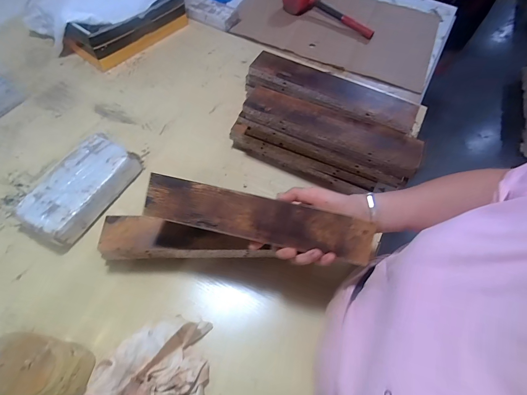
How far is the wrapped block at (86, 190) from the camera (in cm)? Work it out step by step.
Opposite edges: (119, 145), (37, 233)
Physical size ≈ 22.9 cm
Size in pixels = √((119 − 37)² + (233 − 145)²) = 120 px
Focal length ≈ 290 px
Distance from the camera = focal length × physical size ÷ size in pixels = 290 × 22.9 ÷ 120 = 55.3 cm
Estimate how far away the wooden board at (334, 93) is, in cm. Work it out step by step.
Opposite edges: (248, 68), (423, 117)
Physical size ≈ 33.0 cm
Size in pixels = √((423 − 248)² + (117 − 68)²) = 182 px
Distance from the camera = focal length × physical size ÷ size in pixels = 290 × 33.0 ÷ 182 = 52.6 cm
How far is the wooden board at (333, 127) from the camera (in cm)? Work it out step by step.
Opposite edges: (243, 106), (419, 165)
Physical size ≈ 32.4 cm
Size in pixels = √((419 − 243)² + (165 − 106)²) = 186 px
Distance from the camera = focal length × physical size ÷ size in pixels = 290 × 32.4 ÷ 186 = 50.5 cm
